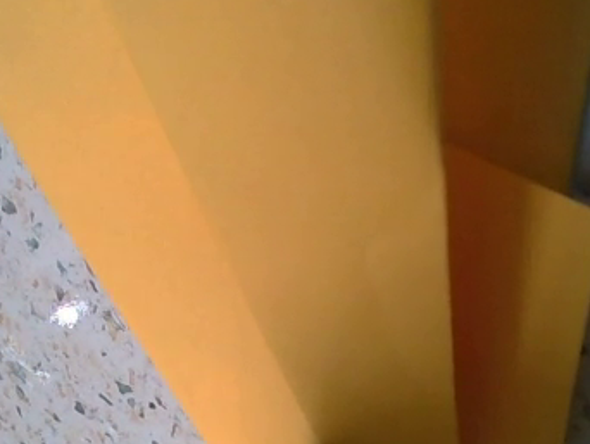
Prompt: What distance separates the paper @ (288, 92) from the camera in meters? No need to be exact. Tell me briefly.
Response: 0.07 m from the camera.

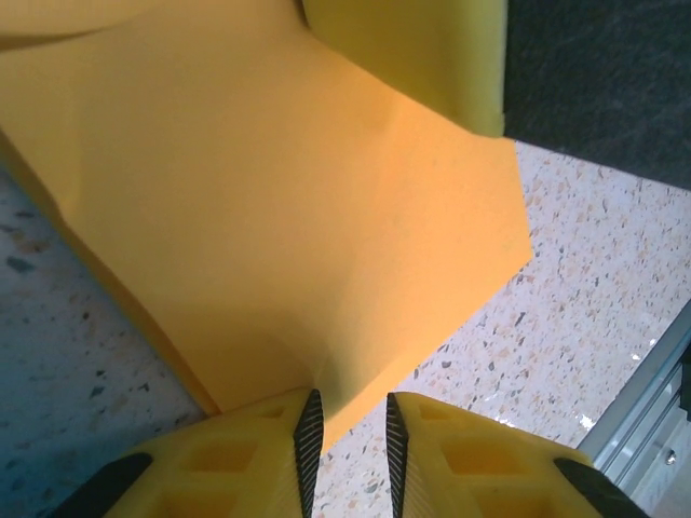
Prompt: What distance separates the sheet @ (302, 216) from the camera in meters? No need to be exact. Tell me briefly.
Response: 0.08 m from the camera.

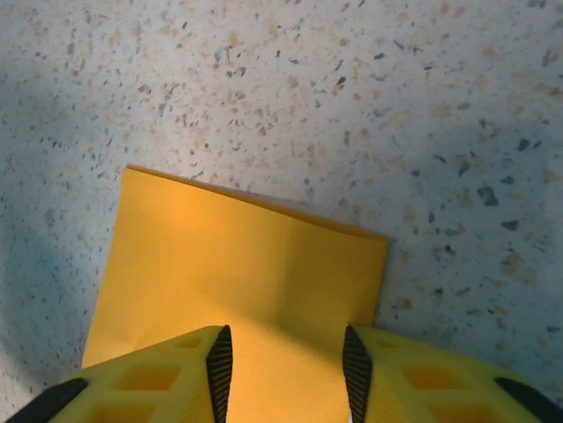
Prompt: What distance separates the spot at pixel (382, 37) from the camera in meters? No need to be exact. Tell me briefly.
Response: 0.08 m from the camera.

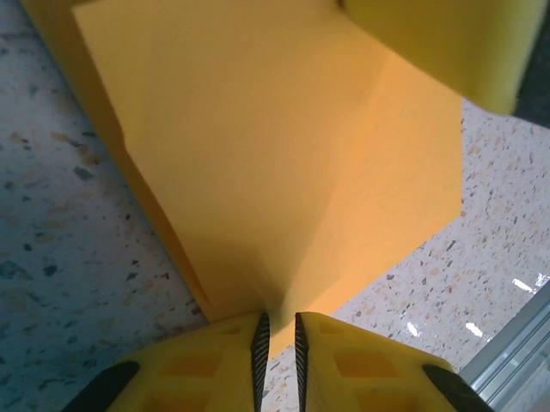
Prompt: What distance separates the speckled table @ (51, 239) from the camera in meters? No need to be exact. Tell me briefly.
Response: 0.06 m from the camera.

